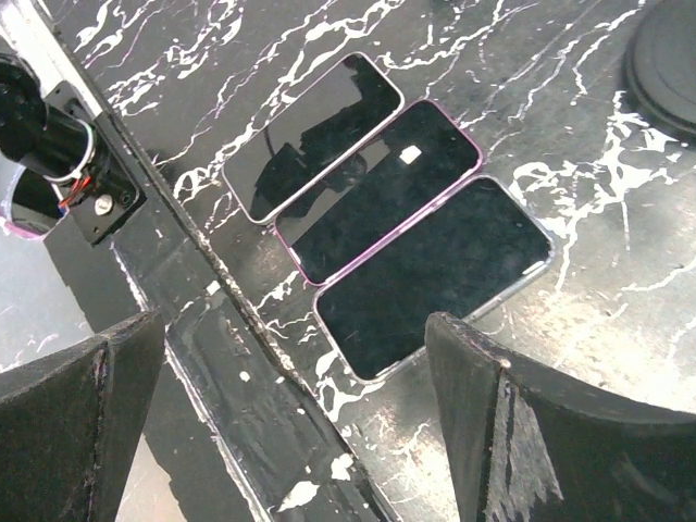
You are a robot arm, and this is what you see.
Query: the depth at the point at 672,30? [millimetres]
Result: Roughly 294 millimetres.
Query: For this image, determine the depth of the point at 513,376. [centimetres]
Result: Roughly 9.2 centimetres.
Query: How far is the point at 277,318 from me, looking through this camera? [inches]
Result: Roughly 13.5 inches.
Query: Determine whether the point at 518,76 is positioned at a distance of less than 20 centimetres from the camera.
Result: No.
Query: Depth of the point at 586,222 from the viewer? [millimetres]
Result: Roughly 297 millimetres.
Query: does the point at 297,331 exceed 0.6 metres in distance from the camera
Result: No.
